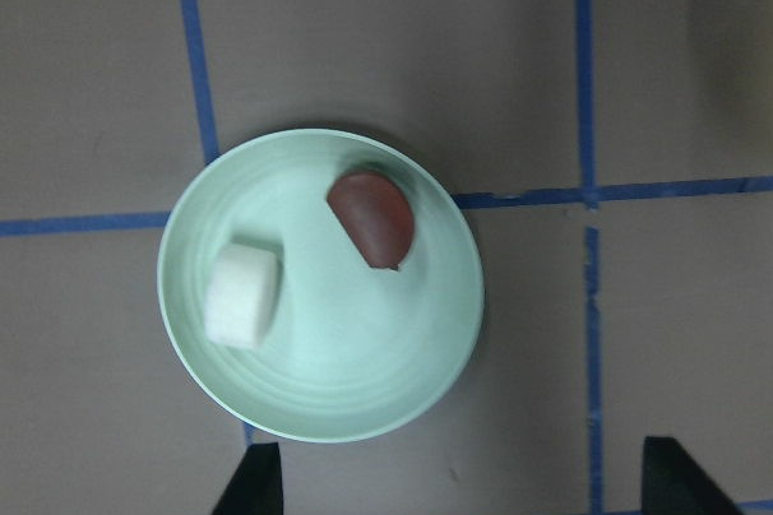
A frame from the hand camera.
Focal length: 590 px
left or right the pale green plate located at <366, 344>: left
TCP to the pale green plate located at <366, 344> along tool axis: 9in
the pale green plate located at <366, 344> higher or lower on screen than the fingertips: higher
